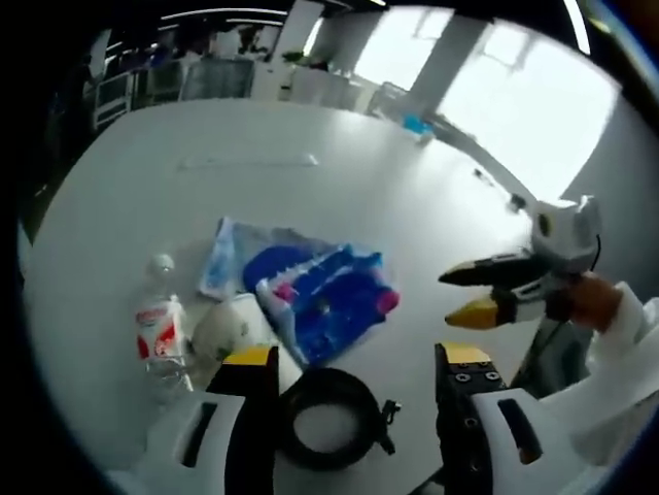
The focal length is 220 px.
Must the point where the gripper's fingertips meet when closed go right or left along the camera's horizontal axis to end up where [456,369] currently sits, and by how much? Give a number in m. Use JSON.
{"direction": "right", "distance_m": 0.049}

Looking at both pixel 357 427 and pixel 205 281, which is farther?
pixel 205 281

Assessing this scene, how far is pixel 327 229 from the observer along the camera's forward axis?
33.5cm

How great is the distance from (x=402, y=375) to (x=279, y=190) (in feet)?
1.11

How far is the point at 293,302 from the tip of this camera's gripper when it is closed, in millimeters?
82

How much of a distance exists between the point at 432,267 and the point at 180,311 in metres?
0.37

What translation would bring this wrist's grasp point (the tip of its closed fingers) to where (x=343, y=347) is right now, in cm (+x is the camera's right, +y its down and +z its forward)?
(-0.5, 4.3, 8.3)

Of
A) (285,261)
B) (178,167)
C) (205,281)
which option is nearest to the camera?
(205,281)

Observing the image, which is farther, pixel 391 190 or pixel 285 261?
pixel 391 190

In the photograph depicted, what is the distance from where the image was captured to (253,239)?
0.26m

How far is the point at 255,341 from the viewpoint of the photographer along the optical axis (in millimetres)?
144

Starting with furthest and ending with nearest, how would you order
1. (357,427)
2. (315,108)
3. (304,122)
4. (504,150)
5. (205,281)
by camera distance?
(504,150), (315,108), (304,122), (205,281), (357,427)

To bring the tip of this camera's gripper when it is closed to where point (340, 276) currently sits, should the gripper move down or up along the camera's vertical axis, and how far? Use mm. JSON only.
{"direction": "up", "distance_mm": 27}

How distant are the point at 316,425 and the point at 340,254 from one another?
0.641 ft

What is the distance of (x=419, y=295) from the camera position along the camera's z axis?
318mm

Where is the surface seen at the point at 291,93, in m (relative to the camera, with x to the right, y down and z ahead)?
(-0.388, -1.055, 1.115)

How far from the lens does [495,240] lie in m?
0.58

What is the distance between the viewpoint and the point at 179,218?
0.792 ft

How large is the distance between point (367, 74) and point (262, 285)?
13.634 feet

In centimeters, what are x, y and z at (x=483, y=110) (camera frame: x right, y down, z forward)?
(143.5, -155.3, 167.1)

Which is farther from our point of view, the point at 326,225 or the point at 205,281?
the point at 326,225

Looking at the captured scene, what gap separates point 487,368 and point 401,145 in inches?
35.13

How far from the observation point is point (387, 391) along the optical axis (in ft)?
0.68

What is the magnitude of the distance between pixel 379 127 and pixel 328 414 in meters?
1.06

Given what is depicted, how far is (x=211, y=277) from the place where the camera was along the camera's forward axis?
20.1 centimetres

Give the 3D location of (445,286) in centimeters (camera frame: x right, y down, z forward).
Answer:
(16.3, 5.5, 35.3)

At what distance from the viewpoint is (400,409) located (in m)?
0.18
